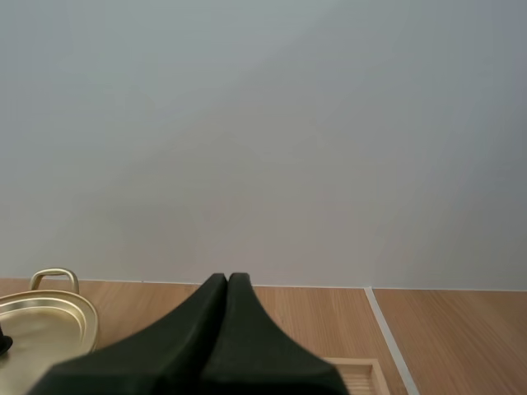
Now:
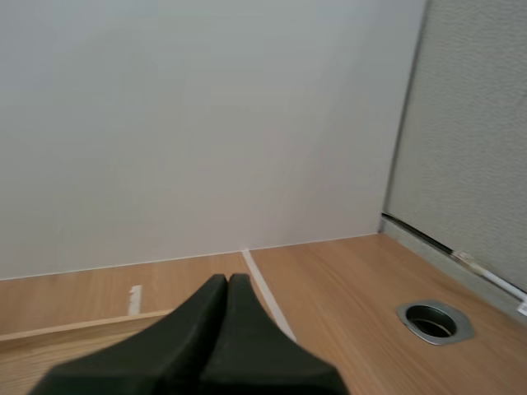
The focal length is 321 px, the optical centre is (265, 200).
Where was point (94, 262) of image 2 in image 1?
[165, 278]
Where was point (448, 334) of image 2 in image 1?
out of view
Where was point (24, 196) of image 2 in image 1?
[105, 215]
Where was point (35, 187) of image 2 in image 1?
[115, 208]
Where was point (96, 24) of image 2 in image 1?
[178, 54]
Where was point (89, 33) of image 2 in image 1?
[171, 63]
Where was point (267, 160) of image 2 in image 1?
[344, 191]
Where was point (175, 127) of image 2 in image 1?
[251, 156]
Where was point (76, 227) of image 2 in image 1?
[150, 246]
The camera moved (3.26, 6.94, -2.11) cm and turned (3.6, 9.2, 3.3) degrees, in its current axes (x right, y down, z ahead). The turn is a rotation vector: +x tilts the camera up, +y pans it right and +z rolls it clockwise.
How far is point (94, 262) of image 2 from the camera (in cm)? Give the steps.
In image 1: (165, 278)
Lens distortion: small
With the camera's turn undone = (165, 278) rotated by (-3.6, -9.2, -3.3) degrees = (108, 313)
Shift in y = 313 − 262 = 51 px
Pixels from centre = 313 − 200 = 113 px
Depth = (focal length × move down − pixels from centre × move ahead) ÷ shift = (321 × 6.94 − 113 × (-2.11)) ÷ 51 = (2227.74 − (-238.43)) ÷ 51 = 2466.17 ÷ 51 = 48.4 cm
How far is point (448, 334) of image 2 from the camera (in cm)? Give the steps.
In image 1: out of view, so can't triangulate
Estimated depth ≈ 36.5 cm
